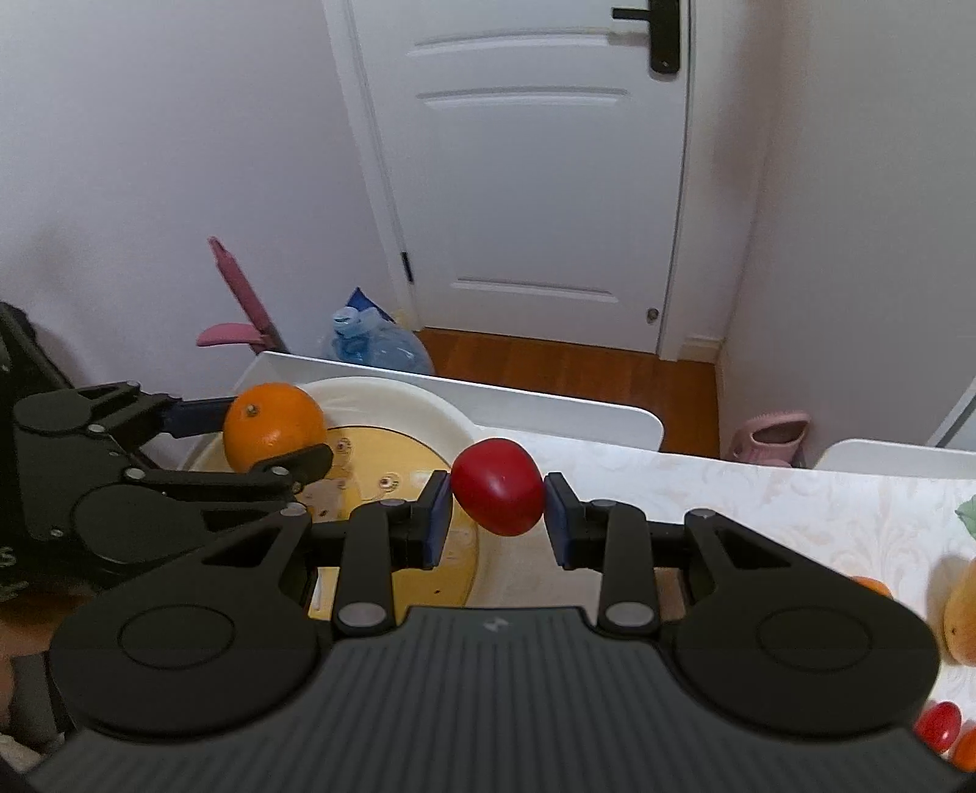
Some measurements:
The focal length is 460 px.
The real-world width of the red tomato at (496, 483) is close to 2.6 centimeters.
